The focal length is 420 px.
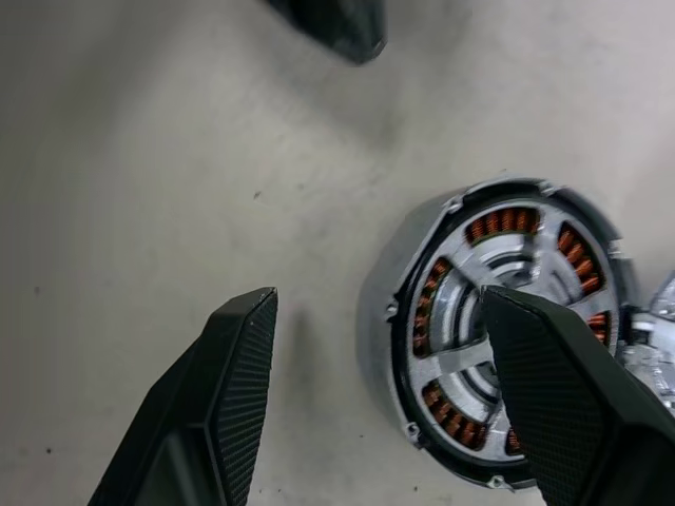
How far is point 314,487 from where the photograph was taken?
0.425 ft

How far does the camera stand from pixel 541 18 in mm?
160

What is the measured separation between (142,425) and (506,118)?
0.151 m

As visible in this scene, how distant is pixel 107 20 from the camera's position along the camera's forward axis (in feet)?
0.365

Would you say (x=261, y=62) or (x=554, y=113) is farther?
(x=554, y=113)

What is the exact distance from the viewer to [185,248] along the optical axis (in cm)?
11.8

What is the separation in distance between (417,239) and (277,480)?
0.083 m

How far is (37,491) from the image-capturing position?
4.19 inches

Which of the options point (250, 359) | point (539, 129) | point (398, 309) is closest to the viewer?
point (250, 359)

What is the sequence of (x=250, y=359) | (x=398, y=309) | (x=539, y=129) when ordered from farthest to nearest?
(x=539, y=129) → (x=398, y=309) → (x=250, y=359)

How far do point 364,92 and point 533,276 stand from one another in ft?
0.259

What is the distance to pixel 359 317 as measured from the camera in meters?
0.134

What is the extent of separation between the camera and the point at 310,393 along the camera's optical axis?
0.129 metres

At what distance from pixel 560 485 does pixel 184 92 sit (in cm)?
12.6

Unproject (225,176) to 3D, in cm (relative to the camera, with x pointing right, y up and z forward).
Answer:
(-3.2, 2.3, 12.1)

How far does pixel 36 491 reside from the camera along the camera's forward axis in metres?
0.106

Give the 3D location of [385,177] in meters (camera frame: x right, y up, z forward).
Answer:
(0.017, 0.026, 0.138)

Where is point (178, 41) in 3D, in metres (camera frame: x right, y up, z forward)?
(-0.044, 0.061, 0.117)

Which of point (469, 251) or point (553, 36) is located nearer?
point (469, 251)

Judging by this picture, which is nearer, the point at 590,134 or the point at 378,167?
the point at 378,167

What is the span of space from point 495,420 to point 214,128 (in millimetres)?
119

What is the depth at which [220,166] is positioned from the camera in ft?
0.397

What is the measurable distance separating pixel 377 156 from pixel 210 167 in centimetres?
5.3
